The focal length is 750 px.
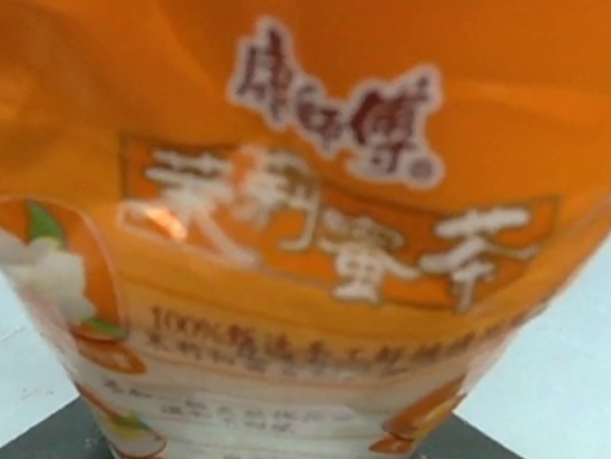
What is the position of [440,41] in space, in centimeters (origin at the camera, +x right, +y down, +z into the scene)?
(0.8, -1.1, 4.5)

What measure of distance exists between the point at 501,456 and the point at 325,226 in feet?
0.16

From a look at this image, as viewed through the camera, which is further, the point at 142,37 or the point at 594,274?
the point at 594,274

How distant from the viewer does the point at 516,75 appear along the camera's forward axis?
48 mm

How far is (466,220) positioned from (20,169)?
32 millimetres

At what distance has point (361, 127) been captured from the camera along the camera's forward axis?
0.05 m

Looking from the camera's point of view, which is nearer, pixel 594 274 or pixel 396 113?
pixel 396 113

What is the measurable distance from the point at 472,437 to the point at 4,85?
0.226 ft

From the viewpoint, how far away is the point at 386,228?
0.167 feet

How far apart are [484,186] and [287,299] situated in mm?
16

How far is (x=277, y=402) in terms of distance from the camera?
0.06 m

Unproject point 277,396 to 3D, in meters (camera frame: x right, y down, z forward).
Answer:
(-0.002, 0.014, 0.062)

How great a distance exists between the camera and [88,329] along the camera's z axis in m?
0.06

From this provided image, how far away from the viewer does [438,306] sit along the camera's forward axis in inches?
2.19

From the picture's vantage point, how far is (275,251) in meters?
0.05

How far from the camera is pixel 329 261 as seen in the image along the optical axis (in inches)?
2.03

